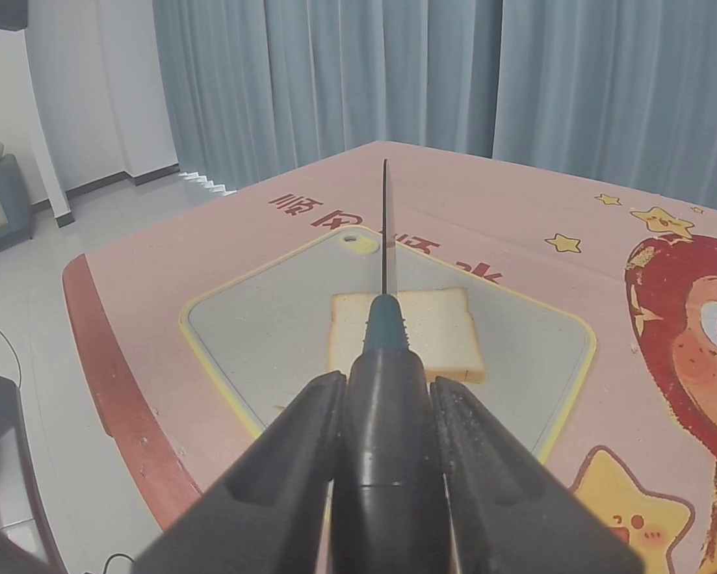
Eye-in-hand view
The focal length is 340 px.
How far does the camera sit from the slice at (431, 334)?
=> 21.6cm
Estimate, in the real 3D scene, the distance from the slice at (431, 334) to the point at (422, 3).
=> 109.6cm
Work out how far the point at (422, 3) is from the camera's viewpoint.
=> 80.6cm
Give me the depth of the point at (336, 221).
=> 37.4cm
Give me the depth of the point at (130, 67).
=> 229.2cm
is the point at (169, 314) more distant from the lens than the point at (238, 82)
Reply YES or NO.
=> NO
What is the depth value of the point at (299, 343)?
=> 23.2cm
